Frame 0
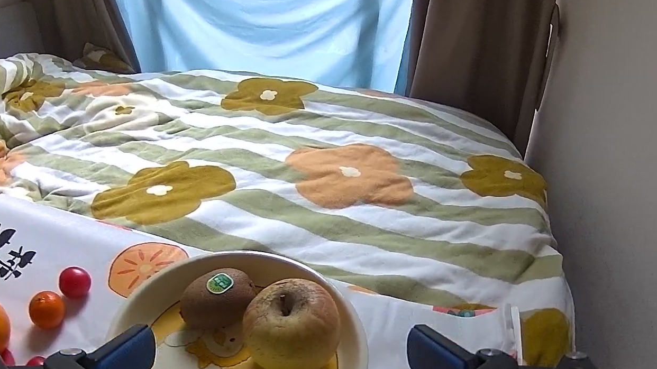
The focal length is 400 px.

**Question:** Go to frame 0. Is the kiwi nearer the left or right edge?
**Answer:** Left.

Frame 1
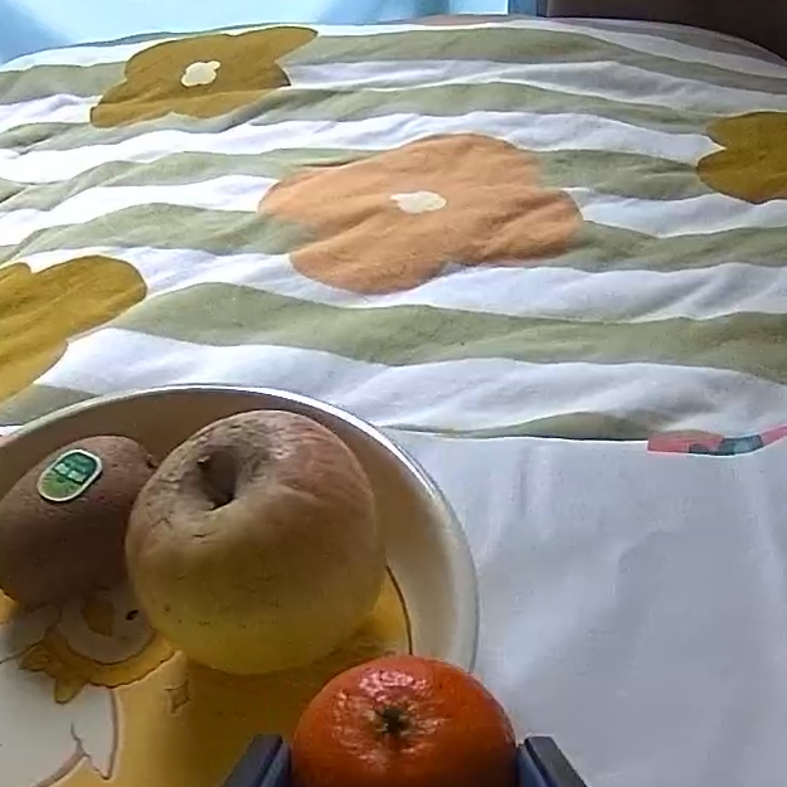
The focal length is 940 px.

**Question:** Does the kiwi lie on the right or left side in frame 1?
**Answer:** Left.

